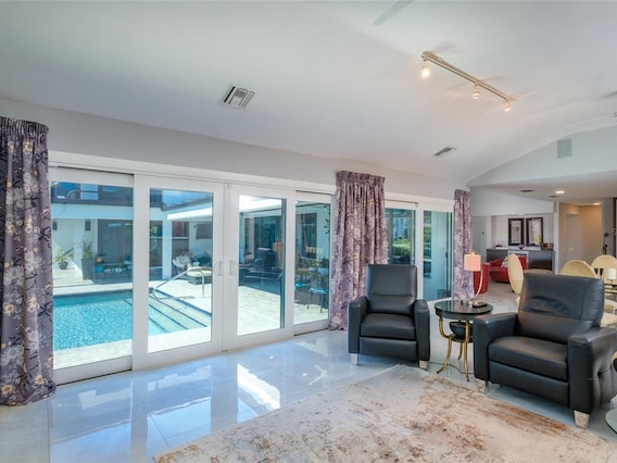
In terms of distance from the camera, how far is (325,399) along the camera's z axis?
2821mm

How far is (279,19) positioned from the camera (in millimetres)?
2540

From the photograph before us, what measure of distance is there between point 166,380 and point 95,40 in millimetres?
2886

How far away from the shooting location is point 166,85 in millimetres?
3029

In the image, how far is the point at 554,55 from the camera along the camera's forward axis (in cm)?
333

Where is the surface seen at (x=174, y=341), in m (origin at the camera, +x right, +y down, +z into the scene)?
(-1.50, 1.23, 3.88)

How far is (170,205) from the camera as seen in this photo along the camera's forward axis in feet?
12.5

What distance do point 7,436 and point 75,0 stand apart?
9.55 feet

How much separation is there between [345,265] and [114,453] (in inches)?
136

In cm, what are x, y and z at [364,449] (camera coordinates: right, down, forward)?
(35, 135, 217)

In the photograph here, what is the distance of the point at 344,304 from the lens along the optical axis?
16.5 feet

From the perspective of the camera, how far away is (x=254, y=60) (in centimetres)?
292

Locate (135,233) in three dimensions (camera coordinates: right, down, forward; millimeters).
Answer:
(-1774, 17, 3548)

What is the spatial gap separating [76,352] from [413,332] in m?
3.35

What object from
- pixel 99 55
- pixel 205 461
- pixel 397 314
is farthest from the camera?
pixel 397 314

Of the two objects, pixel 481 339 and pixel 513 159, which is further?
pixel 513 159

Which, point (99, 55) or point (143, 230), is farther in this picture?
point (143, 230)

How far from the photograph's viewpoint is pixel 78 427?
8.13 feet

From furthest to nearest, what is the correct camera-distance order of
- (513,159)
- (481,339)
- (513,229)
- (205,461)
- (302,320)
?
(513,229)
(513,159)
(302,320)
(481,339)
(205,461)

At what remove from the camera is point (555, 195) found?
821 cm

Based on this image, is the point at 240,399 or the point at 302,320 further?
the point at 302,320

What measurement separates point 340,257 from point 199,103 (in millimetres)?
2716

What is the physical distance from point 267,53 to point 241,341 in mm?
3182
